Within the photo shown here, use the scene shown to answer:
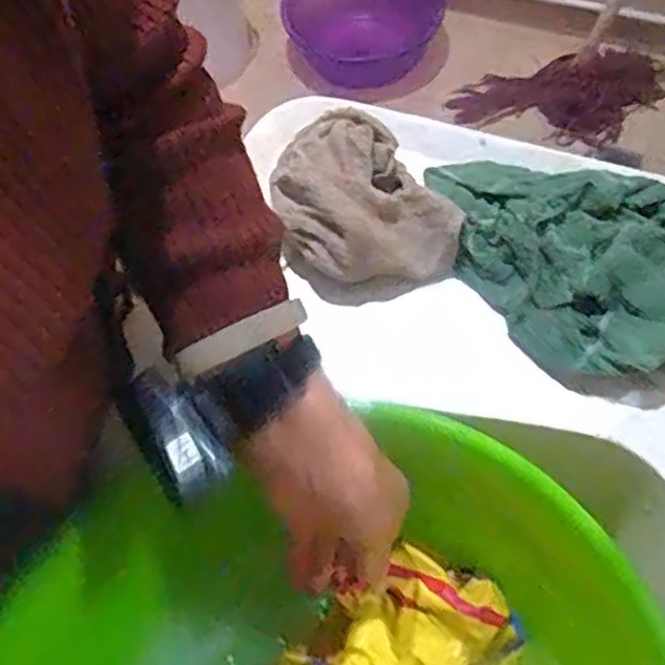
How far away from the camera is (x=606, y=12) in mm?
1630

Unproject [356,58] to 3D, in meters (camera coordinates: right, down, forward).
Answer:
(0.060, -0.678, 1.787)

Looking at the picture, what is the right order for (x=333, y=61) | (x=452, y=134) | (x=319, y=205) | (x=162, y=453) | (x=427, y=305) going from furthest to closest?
(x=333, y=61) > (x=427, y=305) > (x=452, y=134) > (x=319, y=205) > (x=162, y=453)

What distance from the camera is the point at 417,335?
3.418 ft

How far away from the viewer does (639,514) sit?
483 millimetres

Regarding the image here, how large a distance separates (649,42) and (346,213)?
1.45 meters

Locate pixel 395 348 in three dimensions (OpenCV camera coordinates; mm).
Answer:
(88, 18, 1055)

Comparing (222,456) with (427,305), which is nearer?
(222,456)

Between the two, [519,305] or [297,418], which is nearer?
[297,418]

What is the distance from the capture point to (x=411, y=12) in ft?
5.78

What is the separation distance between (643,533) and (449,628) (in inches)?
5.31

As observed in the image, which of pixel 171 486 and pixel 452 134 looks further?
pixel 452 134

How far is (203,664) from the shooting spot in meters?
0.53

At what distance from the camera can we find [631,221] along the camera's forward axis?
50.5cm

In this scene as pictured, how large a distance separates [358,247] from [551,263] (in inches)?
5.15

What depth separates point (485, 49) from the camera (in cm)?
186.9

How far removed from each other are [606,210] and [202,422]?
31.3 centimetres

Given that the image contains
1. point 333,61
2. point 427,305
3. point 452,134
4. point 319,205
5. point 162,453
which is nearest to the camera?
point 162,453

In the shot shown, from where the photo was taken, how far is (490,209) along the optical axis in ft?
1.74

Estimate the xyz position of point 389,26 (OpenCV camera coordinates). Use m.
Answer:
(0.140, -0.750, 1.761)

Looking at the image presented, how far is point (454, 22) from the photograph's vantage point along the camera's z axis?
187.4 cm

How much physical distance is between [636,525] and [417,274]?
0.21 m

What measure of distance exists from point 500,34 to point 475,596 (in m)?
1.66
